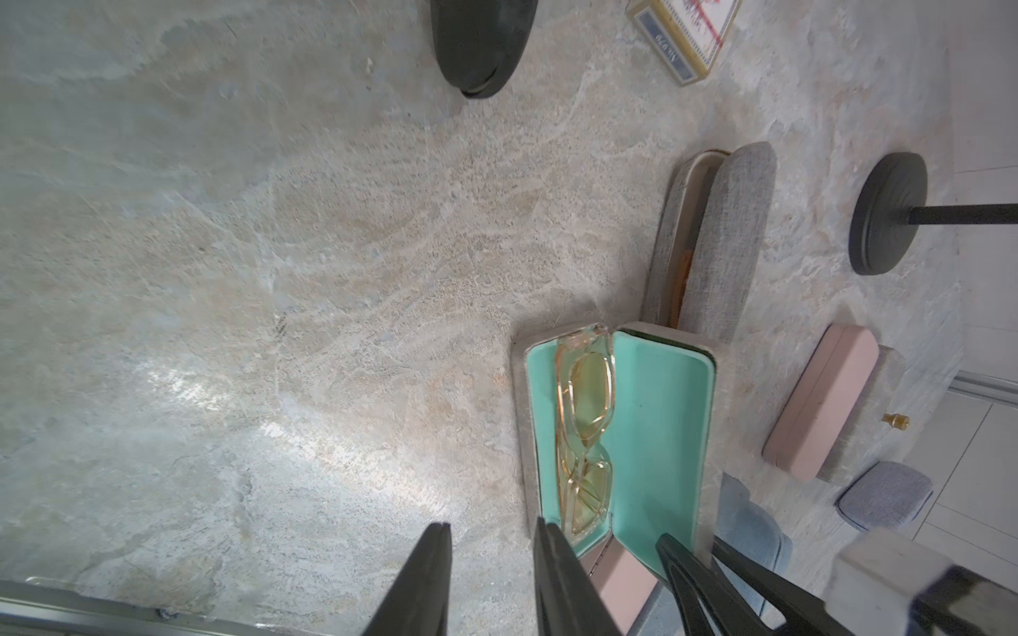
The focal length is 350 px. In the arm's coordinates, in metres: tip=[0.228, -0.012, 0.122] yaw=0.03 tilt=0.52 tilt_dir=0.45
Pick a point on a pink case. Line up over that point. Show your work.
Pink case: pixel (843, 361)
Where the gripper would land: (397, 381)
Gap right in the image ≈ 0.439 m
Gap up in the image ≈ -0.049 m (measured in the arm's xy plane; from this camera angle, the point appears above the landing spot)
Image right, in the arm's axes = (cos(yaw), sin(yaw)) = (cos(0.03), sin(0.03)) = (1.000, 0.030)
Image up, in the arm's axes = (-sin(yaw), cos(yaw)) = (-0.030, 1.000)
Move = gap right × image right + gap up × image up = 0.439 × (1.000, 0.030) + (-0.049) × (-0.030, 1.000) = (0.440, -0.036) m
New position = tip + move = (0.228, -0.012) + (0.440, -0.036) = (0.668, -0.048) m
Length of the move = √(0.440² + (-0.036)²) = 0.441 m
Lined up before moving (within 0.02 m)? 0.441 ≥ 0.02, so no
